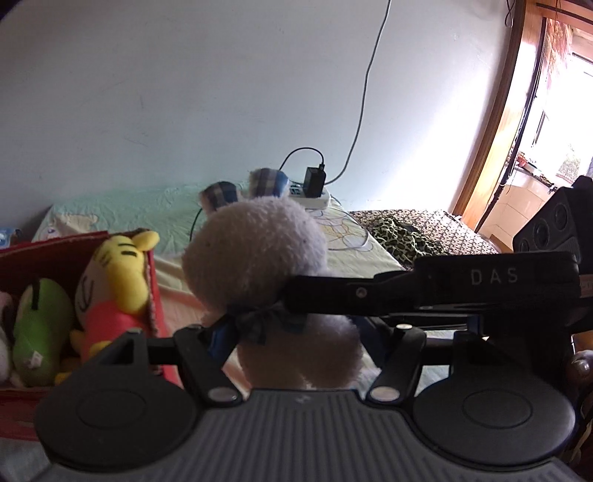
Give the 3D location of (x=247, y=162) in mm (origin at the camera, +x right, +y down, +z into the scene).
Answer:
(-160, -231, 718)

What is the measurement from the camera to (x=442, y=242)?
981mm

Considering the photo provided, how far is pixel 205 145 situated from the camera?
2.082 ft

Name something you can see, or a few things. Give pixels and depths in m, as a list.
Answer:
- plush rabbit (255, 241): 0.123 m

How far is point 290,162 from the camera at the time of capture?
781mm

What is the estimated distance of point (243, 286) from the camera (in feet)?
0.403

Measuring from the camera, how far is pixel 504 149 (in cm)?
117.4

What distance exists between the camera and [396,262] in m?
0.566

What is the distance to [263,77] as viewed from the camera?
1.931ft

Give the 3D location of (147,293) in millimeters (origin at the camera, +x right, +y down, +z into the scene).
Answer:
(-136, 40, 209)

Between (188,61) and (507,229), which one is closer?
(188,61)

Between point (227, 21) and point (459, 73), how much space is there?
2.960 ft

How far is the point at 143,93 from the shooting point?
479 millimetres

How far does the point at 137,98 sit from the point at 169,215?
0.294 metres

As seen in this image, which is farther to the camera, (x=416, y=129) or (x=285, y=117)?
(x=416, y=129)

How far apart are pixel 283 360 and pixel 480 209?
5.492 feet

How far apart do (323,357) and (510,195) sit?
277.7 cm

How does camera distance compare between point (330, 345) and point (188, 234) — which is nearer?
point (330, 345)
